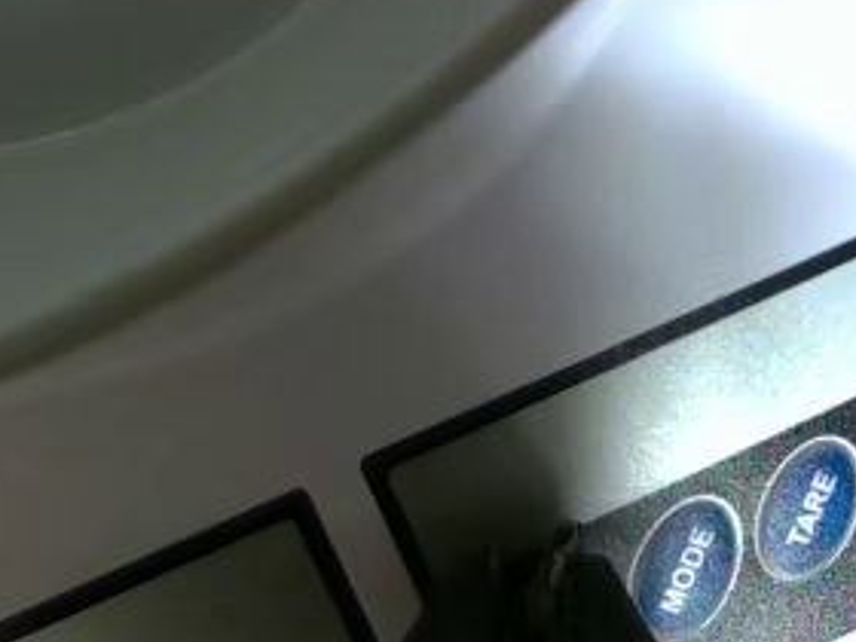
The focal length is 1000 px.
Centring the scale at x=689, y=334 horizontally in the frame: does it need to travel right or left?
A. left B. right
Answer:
A.
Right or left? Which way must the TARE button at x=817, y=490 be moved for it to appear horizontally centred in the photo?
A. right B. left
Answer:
B.
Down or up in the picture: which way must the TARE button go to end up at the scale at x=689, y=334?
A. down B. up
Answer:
B.
